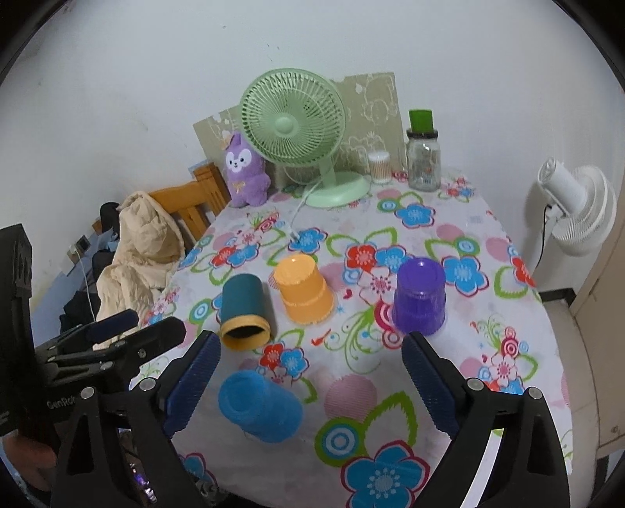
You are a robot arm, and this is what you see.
How far from pixel [106, 268] is the purple cup at pixel [420, 297]? (in centimeters) Just the number. 86.6
How far from pixel [148, 131] is the blue cup at pixel [260, 406]? (in centimeters) Just the number. 91.3
How far from pixel [424, 315] is the orange cup at pixel [305, 291]? (in centimeters) Just the number. 13.8
How far from pixel [495, 138] is pixel [484, 212]? (in centimeters) Just the number. 30.8
How far from pixel [306, 192] is pixel [379, 426]? (in centimeters) Just the number. 53.0
